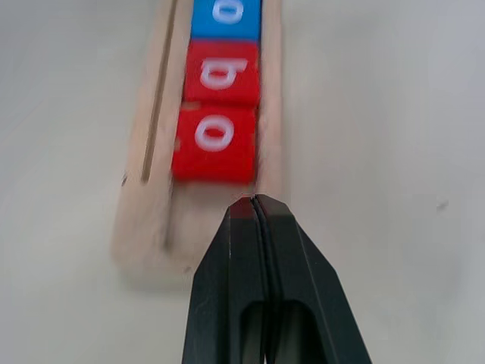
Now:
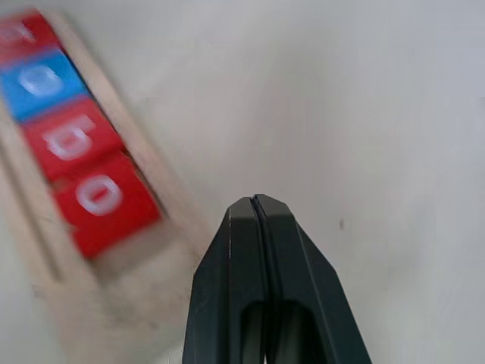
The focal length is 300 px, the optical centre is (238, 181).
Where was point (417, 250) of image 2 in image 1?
out of view
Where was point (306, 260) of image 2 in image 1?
on the gripper
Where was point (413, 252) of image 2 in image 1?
out of view
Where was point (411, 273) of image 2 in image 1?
out of view
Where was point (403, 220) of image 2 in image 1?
out of view
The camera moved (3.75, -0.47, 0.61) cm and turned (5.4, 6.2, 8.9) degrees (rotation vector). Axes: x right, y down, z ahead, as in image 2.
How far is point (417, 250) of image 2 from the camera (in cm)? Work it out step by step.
Match in image 1: out of view, so can't triangulate
Estimated depth ≈ 13.5 cm
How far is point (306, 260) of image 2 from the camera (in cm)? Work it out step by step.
Match in image 1: it moves with the camera, so can't triangulate
Estimated depth ≈ 6.6 cm
